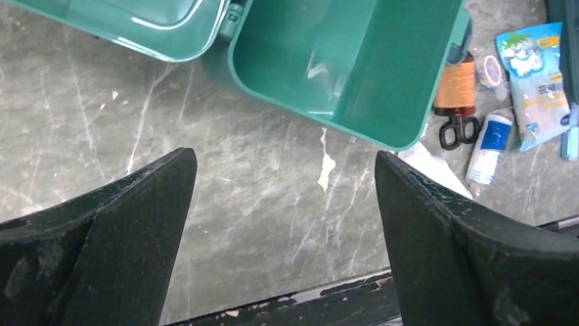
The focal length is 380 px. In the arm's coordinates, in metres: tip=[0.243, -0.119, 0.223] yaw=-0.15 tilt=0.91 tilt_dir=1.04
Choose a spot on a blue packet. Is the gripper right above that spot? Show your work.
Blue packet: at (527, 50)
Spot straight below the gripper: (201, 122)
Offset right in the picture ~ 0.402 m
Offset up in the picture ~ 0.079 m
Picture right, in the arm's axes = (cos(yaw), sin(yaw)) = (cos(-0.15), sin(-0.15)) = (0.989, -0.149)
Picture up, in the arm's axes = (-sin(yaw), cos(yaw)) = (0.149, 0.989)
Move = offset right * picture right + offset up * picture up = 0.402 * (0.989, -0.149) + 0.079 * (0.149, 0.989) = (0.409, 0.018) m
Target = tip + move = (0.243, -0.119) + (0.409, 0.018) = (0.652, -0.101) m
Length of the move = sqrt(0.409**2 + 0.018**2) = 0.409 m
Lined up (within 0.02 m)? 0.409 >= 0.02, so no
